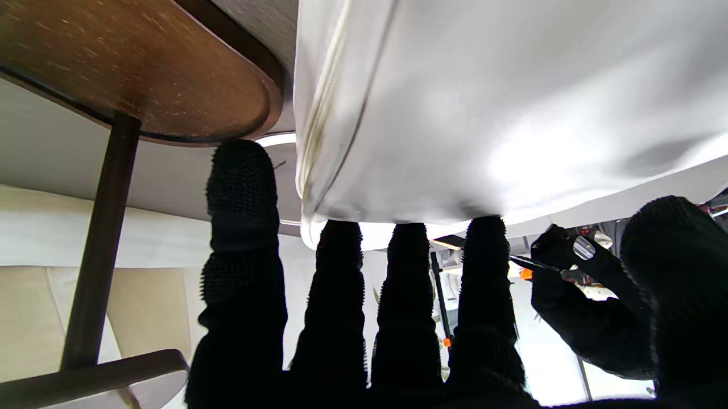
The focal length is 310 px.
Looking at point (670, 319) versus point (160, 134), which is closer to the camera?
point (670, 319)

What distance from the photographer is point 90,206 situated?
1.081 feet

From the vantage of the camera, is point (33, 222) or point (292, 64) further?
point (33, 222)

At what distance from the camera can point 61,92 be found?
0.170m

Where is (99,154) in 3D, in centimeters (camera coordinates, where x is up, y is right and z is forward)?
(3.7, -21.5, 24.3)

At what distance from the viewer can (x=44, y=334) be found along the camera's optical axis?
27.2cm

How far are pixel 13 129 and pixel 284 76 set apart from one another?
189mm

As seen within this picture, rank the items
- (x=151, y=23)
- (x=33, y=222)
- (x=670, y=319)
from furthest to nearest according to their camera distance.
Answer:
(x=33, y=222), (x=151, y=23), (x=670, y=319)

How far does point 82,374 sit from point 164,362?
0.039 metres

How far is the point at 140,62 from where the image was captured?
157 millimetres

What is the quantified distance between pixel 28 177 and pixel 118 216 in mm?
174

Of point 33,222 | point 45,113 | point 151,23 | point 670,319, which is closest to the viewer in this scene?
point 670,319

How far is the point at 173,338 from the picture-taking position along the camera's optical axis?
358 millimetres

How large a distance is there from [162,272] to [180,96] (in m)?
0.281

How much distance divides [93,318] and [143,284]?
8.91 inches

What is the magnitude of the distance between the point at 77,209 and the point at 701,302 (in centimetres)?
45.1

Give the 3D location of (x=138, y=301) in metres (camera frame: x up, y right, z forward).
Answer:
(-0.112, -0.260, 0.343)

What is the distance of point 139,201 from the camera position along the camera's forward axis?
358 millimetres

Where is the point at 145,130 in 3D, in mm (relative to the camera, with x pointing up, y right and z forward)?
(50, -156, 214)

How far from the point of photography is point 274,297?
86 millimetres

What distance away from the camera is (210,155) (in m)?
0.262

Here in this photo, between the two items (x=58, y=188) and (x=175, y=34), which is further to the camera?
(x=58, y=188)

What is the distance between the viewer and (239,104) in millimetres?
195
